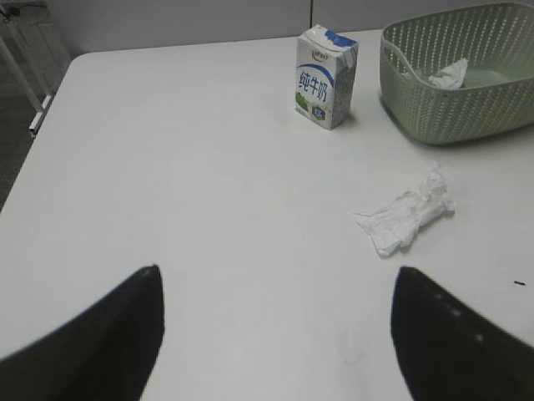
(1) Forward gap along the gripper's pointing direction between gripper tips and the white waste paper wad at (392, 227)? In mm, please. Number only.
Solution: 250
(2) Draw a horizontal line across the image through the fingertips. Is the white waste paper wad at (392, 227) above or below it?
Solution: Above.
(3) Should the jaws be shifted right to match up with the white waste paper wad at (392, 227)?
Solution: Yes.
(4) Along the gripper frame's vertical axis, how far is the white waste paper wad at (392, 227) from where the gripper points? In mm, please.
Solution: 103 down
